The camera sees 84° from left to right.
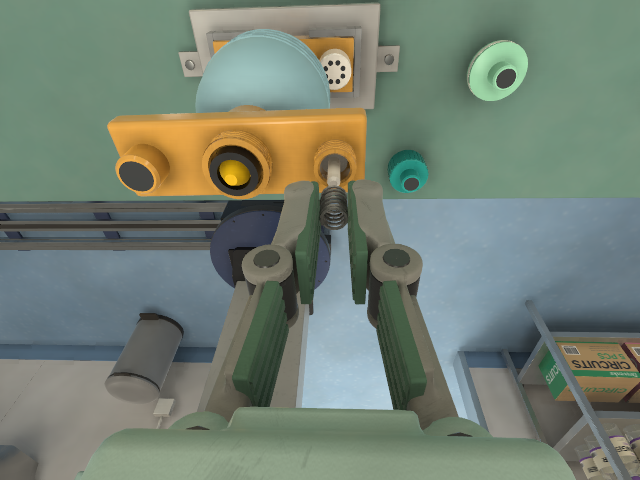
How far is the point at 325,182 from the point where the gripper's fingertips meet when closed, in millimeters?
49

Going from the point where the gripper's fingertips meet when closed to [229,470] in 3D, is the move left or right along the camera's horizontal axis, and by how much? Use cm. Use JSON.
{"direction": "left", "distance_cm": 1.8}

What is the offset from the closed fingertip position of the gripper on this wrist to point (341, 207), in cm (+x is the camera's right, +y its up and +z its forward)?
(0.3, 0.8, 0.4)

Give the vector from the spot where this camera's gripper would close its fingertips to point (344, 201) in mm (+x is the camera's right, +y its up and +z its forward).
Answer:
(5, 11, 9)

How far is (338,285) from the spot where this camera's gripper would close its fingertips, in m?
1.568

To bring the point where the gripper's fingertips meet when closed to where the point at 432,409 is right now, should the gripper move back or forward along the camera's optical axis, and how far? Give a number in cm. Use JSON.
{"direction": "back", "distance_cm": 6.0}

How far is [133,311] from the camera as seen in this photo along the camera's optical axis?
1.873 metres

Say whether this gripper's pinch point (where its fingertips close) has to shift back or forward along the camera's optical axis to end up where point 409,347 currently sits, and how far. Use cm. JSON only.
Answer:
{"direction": "back", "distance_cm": 5.7}

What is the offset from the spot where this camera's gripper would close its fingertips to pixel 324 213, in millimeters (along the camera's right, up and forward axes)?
(-3, 5, 3)

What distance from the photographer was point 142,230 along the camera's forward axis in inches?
58.56

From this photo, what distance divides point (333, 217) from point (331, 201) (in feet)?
0.039

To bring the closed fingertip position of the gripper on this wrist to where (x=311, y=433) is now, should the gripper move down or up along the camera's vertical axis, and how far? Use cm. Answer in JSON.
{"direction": "down", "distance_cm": 3.5}

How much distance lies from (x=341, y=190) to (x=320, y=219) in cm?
1.8

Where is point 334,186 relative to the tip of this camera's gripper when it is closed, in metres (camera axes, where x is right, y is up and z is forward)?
(0.001, 0.018, 0.014)

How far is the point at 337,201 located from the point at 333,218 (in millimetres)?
10

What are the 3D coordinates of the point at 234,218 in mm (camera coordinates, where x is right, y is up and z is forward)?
(-282, 71, 1163)

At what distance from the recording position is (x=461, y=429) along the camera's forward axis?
0.065 m

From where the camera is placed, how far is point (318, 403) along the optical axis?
2421 millimetres

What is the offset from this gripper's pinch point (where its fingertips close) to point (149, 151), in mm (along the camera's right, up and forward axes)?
(-92, 40, 43)

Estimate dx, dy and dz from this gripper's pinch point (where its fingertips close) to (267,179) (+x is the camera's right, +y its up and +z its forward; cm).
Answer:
(-3.2, 2.6, 4.4)
